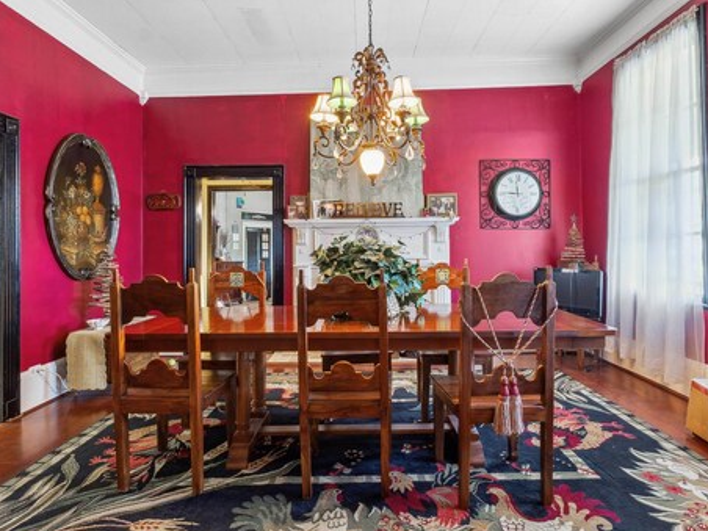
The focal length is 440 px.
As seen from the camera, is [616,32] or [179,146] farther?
[179,146]

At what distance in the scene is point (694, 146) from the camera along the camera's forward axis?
319cm

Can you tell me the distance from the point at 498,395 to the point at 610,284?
2948 millimetres

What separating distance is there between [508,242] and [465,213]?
58 cm

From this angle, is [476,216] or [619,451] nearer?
[619,451]

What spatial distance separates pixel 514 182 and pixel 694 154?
1882 millimetres

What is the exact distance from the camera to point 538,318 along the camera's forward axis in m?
1.84

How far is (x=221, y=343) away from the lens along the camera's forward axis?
6.76 feet

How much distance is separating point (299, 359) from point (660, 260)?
3.12 meters

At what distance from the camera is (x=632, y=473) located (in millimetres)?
2208

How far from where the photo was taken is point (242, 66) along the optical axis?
16.2ft

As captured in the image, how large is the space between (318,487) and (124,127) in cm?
433

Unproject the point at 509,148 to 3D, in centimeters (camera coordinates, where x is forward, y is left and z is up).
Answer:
(494, -178, 135)

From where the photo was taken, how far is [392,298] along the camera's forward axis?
2369mm

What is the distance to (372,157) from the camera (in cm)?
271

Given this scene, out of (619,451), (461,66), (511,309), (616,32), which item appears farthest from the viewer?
(461,66)

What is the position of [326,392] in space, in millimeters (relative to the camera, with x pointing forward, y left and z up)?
(2032, 124, -579)

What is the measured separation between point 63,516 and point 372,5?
13.0 feet

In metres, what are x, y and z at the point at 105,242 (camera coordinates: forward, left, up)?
(4.37, 2.45, 0.24)

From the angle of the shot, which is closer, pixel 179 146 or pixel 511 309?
pixel 511 309

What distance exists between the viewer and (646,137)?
3634 millimetres

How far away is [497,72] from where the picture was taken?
4853 millimetres

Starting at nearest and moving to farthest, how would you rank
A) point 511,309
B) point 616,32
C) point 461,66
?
point 511,309
point 616,32
point 461,66
